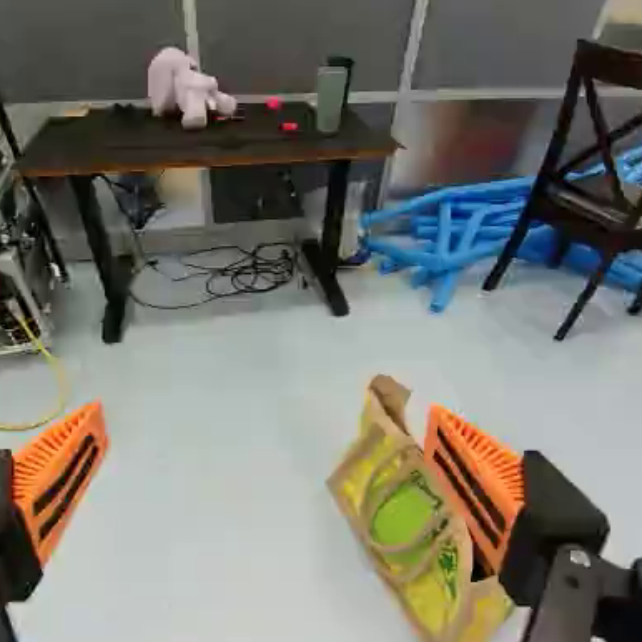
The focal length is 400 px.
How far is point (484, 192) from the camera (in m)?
1.978
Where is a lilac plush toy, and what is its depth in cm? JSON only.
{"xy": [188, 88], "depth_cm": 126.8}
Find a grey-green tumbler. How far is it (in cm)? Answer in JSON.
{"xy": [333, 93], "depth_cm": 119.6}
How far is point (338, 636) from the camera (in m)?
0.821
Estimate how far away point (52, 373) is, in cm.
134.6
